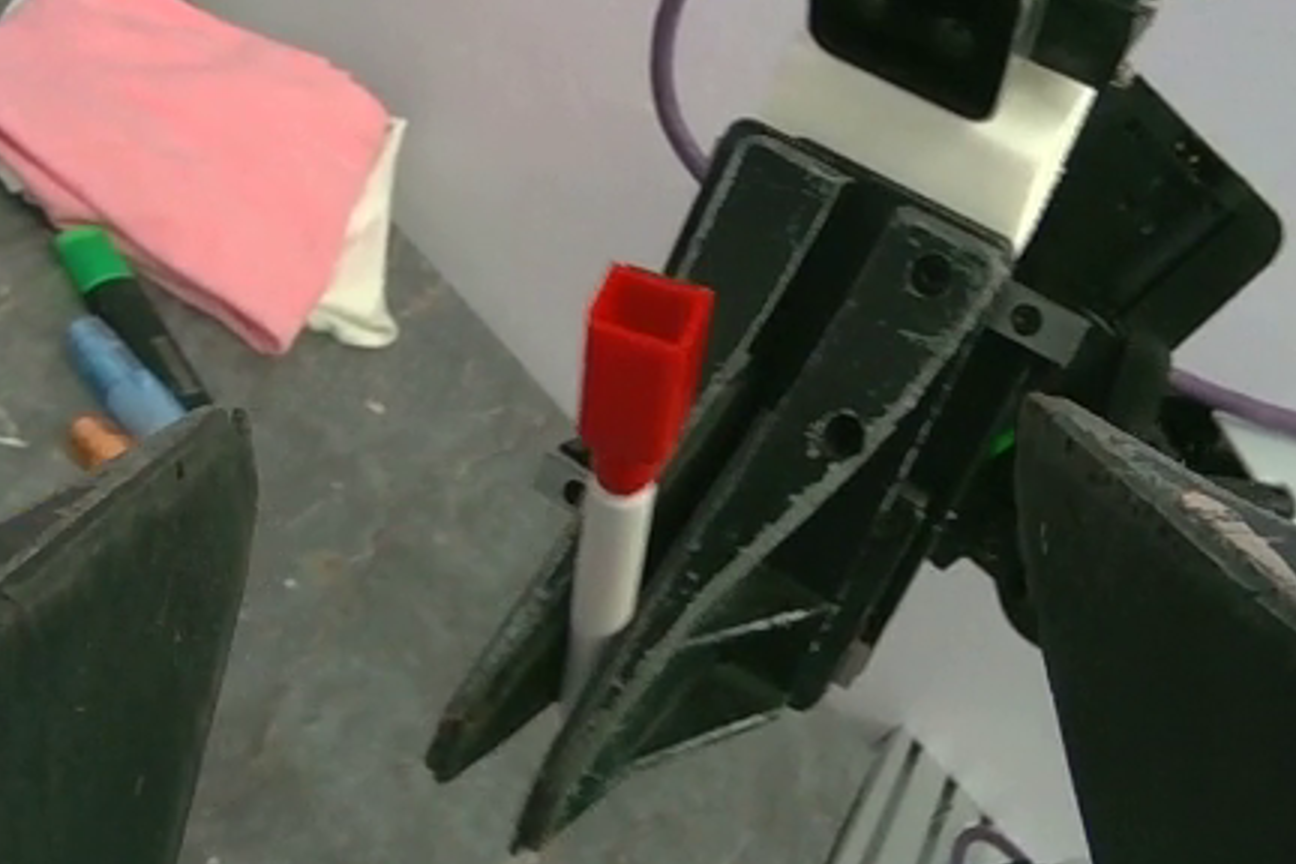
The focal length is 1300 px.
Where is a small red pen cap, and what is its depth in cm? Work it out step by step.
Location: (652, 310)
Edges: (583, 372), (695, 394)
Size in pixels = √((695 − 583)² + (394 − 372)²) = 114 px
True size ≈ 1.4 cm
Distance from the camera = focal length × true size ÷ size in pixels = 1300 × 1.4 ÷ 114 = 16.0 cm
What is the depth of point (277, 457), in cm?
60.2
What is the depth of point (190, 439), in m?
0.13
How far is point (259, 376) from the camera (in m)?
0.64
